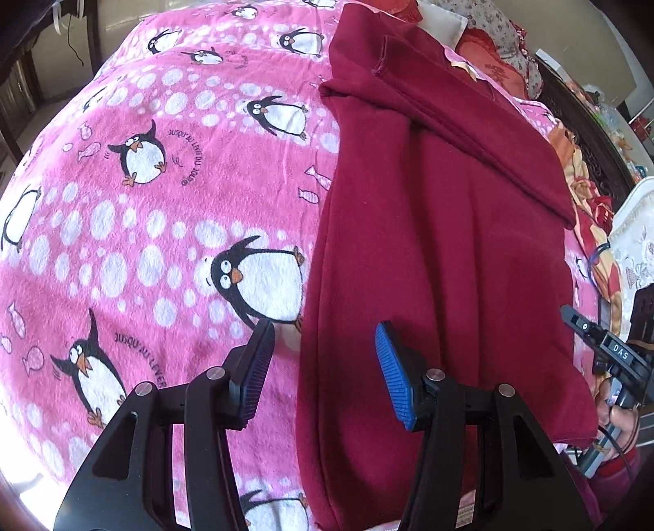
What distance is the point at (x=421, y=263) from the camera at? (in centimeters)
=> 13.9 cm.
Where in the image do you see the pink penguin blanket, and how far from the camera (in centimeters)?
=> (x=163, y=204), 12.3 cm
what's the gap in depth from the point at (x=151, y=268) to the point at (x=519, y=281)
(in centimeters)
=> 5.8 cm.
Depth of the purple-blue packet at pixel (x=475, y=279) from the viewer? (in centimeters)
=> Not found.
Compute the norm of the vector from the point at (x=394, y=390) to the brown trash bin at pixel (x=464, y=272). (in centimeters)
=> Brown trash bin not found.
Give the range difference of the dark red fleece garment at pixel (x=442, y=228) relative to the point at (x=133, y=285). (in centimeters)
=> 5.6 cm.
